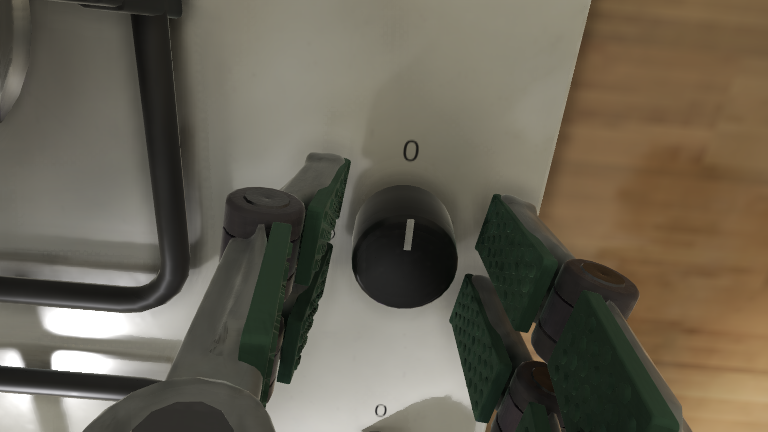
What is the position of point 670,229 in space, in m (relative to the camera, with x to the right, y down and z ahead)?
(0.110, 0.005, 0.164)

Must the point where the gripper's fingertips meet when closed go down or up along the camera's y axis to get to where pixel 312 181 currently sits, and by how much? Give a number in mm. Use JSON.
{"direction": "up", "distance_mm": 25}

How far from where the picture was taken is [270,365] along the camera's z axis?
0.180 ft

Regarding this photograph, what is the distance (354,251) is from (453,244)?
1.21 inches

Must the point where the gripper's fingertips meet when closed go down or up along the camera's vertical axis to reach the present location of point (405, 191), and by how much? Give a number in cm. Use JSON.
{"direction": "up", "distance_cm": 2.5}

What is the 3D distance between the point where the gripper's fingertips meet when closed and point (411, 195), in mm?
27

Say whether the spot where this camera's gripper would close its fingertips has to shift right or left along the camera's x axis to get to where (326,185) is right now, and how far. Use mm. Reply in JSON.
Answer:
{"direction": "left", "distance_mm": 20}

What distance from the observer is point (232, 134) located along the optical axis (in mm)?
146

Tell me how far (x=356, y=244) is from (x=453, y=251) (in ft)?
0.098

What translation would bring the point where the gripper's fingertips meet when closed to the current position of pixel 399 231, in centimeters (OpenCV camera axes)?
(-0.2, -1.2, 0.0)

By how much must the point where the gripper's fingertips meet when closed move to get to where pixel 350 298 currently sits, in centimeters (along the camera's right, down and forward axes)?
(-2.0, 1.7, 4.3)

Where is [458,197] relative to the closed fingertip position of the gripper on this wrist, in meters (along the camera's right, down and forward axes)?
(0.021, -0.023, 0.026)

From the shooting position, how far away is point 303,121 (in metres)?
0.144

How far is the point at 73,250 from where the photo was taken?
164 mm

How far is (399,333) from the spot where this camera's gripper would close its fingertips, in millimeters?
59

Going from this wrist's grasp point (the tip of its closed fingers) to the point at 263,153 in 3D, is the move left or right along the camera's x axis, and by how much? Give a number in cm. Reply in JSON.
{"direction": "left", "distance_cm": 4.8}

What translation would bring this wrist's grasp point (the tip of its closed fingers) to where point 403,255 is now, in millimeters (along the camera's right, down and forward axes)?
(0, -4, 3)

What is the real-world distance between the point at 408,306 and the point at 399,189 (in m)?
0.040

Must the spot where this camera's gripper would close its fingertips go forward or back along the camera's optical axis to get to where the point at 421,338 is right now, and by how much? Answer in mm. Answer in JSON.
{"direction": "forward", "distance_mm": 49}

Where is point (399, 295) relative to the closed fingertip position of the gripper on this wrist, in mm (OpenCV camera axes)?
(-1, 9, 9)
